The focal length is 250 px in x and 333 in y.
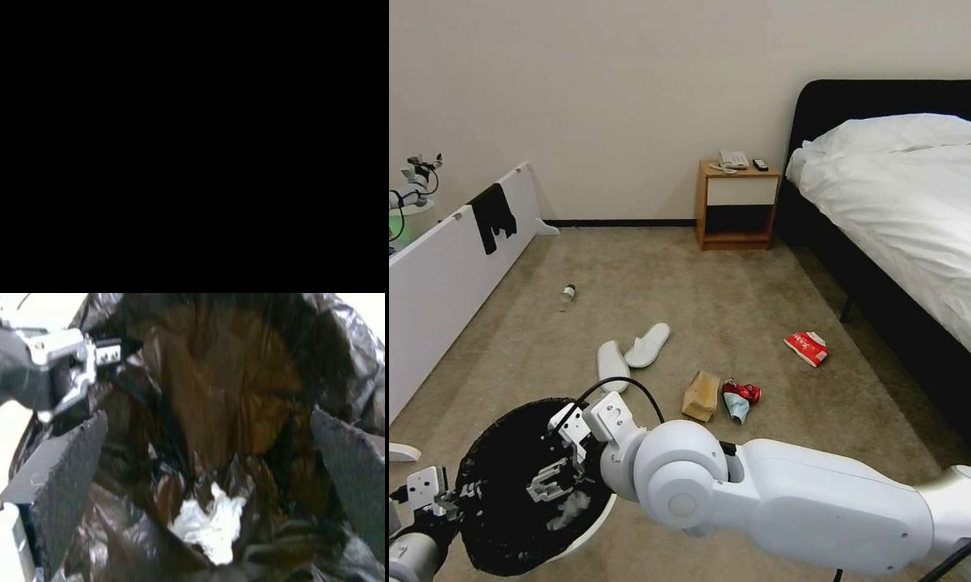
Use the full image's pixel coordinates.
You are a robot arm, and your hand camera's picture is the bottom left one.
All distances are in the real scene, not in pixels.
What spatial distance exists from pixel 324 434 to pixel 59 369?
16.9 centimetres

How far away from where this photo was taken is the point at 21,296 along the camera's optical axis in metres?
0.787

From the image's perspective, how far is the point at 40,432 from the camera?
0.626ft

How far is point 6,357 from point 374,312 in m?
0.866

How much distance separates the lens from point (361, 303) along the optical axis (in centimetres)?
71.6

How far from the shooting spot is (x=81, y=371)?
19.0 centimetres

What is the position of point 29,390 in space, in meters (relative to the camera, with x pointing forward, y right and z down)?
(0.170, -0.112, -0.024)

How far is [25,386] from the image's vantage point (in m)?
0.168

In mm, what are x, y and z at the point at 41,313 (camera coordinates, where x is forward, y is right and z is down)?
(756, -462, -284)

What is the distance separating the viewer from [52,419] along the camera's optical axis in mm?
186

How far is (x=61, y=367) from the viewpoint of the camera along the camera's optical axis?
0.177m

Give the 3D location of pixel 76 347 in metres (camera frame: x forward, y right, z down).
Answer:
(0.180, -0.083, -0.049)

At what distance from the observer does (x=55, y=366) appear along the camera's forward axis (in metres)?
0.173

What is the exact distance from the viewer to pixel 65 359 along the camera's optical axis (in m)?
0.178
